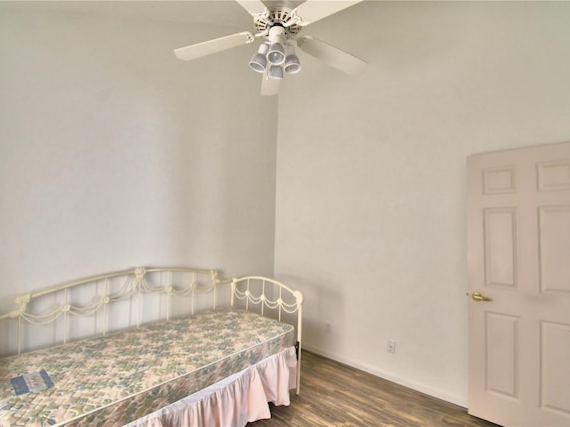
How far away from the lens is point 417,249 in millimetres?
2392

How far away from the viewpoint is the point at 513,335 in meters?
1.89

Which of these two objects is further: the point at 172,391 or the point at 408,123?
the point at 408,123

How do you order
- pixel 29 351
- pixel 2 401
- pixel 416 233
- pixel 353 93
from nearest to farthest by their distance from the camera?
pixel 2 401
pixel 29 351
pixel 416 233
pixel 353 93

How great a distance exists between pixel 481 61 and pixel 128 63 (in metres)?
2.75

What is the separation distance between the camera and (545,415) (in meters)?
1.76

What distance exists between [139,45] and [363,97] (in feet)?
6.60

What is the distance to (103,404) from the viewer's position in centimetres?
133

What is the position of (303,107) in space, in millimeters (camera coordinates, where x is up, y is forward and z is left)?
(1221, 3263, -221)

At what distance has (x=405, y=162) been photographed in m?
2.49

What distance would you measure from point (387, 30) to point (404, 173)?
1372 millimetres

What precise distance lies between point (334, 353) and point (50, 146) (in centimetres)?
296

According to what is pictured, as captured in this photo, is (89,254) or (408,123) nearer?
(89,254)

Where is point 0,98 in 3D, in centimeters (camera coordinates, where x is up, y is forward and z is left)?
(70, 178, 173)

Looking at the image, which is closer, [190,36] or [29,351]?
[29,351]

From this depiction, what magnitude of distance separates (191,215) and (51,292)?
1.12 m

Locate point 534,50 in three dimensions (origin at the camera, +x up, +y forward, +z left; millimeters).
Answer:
(1143, 1934, -1752)

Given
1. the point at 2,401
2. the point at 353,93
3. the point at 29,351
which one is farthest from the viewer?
the point at 353,93

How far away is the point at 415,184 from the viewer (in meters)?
2.43

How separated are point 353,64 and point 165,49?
1.68 metres

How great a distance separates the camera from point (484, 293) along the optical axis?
6.60 ft

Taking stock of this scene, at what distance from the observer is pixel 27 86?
187 cm

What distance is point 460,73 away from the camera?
2232 millimetres
